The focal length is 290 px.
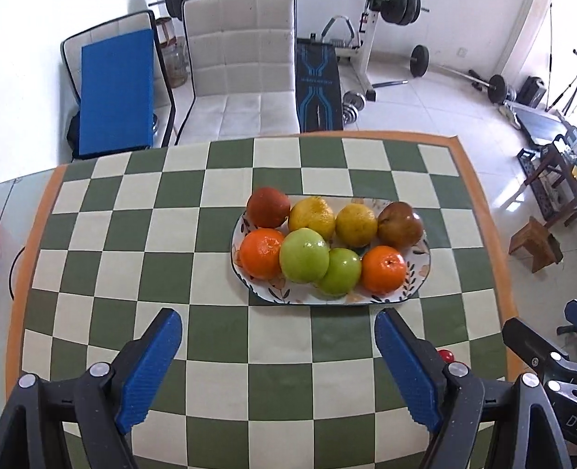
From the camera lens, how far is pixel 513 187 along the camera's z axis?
1.47 m

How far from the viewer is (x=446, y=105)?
5.950 feet

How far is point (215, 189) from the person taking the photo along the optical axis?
1.458ft

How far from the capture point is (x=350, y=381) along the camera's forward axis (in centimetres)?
32.4

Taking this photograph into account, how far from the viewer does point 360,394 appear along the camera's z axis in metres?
0.32

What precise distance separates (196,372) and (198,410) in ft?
0.17

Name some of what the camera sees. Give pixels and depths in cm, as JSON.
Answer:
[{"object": "oval floral plate", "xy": [418, 284], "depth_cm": 35.7}, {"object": "white padded chair", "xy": [241, 72], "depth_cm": 95.4}, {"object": "dark red apple", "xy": [399, 224], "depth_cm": 35.5}]

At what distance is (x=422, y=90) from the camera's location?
1873 mm

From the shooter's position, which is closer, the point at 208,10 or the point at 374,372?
the point at 374,372

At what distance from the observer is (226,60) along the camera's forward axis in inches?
35.67

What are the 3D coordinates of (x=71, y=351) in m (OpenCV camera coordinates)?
(-0.326, 0.179, 0.309)

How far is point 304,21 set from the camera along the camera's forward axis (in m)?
1.67

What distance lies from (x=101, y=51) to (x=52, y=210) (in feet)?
2.31

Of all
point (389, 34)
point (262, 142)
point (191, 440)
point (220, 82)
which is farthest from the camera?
point (389, 34)

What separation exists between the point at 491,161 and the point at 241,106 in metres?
1.70

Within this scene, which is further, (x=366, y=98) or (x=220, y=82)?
(x=366, y=98)

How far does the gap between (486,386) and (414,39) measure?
2.63 metres

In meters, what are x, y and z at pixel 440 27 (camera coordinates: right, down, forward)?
(1.298, -1.725, 1.648)
